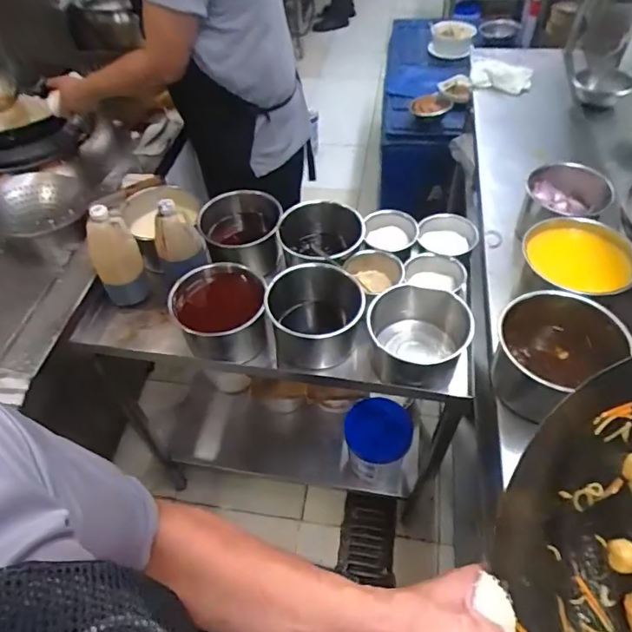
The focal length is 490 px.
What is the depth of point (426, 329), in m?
0.835
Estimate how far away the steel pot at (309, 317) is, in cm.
94.8
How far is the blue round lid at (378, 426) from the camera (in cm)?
121.4
